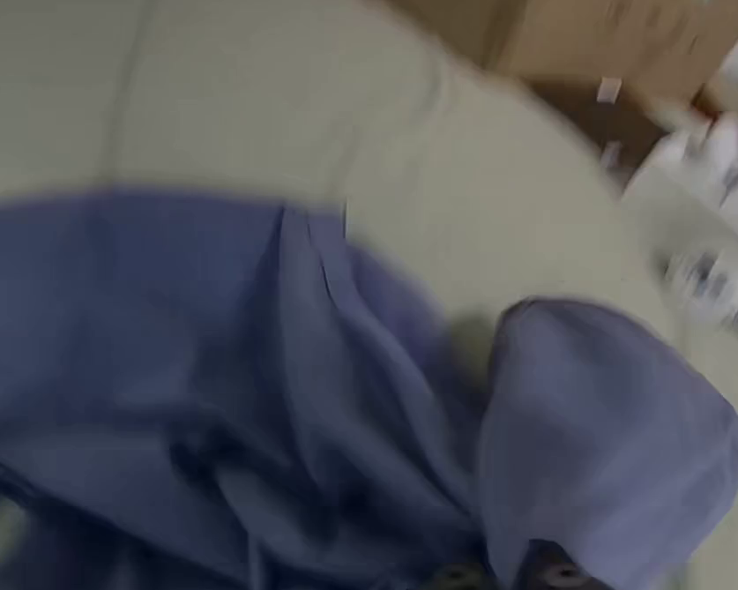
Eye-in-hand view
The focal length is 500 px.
**Question:** Which object lies further away from the lens, pixel <109, 162> or pixel <657, 260>?
**Answer:** Pixel <657, 260>

**Question:** Of pixel <339, 502> and pixel <369, 149>, which is a longer way from the camera?
**Answer:** Pixel <369, 149>

**Question:** Figure out whether pixel <651, 216> or pixel <272, 16> is nearer the camera.
**Answer:** Pixel <651, 216>

**Question:** What's the as-the-crow-flies distance from pixel <369, 149> to pixel <199, 558>?
**Answer:** Approx. 294 mm

**Question:** So is pixel <199, 558> further from the camera than 400 mm, would you say?
**Answer:** Nope

**Question:** how far between pixel <272, 16> and pixel <651, 216>
**Answer:** Approx. 451 mm

**Question:** Using depth, how far is pixel <109, 162> from pixel <339, 502>?
**Answer:** Approx. 261 mm

